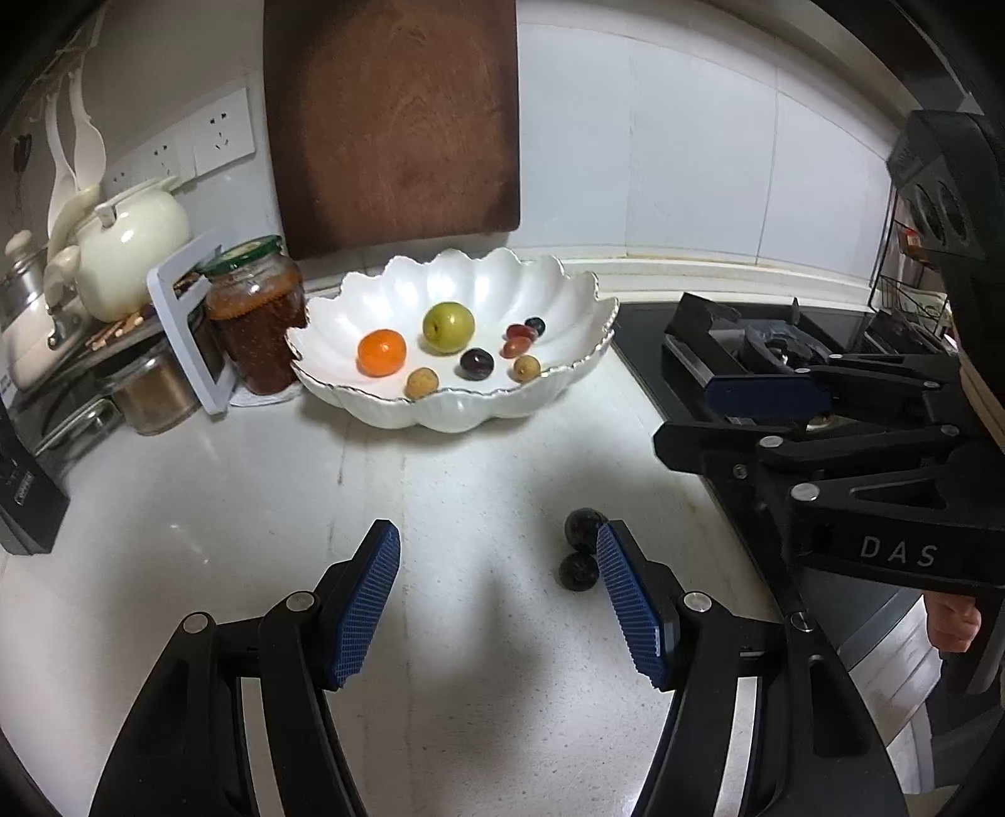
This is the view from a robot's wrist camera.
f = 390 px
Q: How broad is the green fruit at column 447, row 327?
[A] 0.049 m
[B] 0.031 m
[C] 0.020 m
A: [A] 0.049 m
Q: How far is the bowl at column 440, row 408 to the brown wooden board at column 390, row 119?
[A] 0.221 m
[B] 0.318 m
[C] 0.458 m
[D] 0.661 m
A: [B] 0.318 m
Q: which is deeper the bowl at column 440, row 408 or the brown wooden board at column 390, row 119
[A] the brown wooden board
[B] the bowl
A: [A] the brown wooden board
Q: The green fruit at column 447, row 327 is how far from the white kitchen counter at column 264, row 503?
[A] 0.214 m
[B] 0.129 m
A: [A] 0.214 m
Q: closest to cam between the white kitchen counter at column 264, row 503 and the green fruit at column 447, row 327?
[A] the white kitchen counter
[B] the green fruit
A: [A] the white kitchen counter
